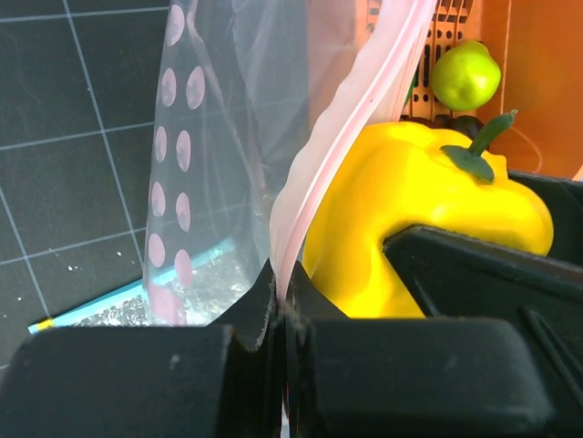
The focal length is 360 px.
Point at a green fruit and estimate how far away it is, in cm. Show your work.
Pixel: (466, 75)
Edge pixels: (447, 51), (482, 104)
Apparent size = √((482 − 447)² + (104 − 51)²) = 64 px
Real size ≈ 7.3 cm
Distance = focal length × real size ÷ apparent size = 360 × 7.3 ÷ 64 = 41.1 cm
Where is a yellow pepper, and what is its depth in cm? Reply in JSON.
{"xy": [397, 180], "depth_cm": 10.8}
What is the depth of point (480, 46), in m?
0.410
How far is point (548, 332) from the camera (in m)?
0.082
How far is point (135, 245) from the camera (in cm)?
39.2
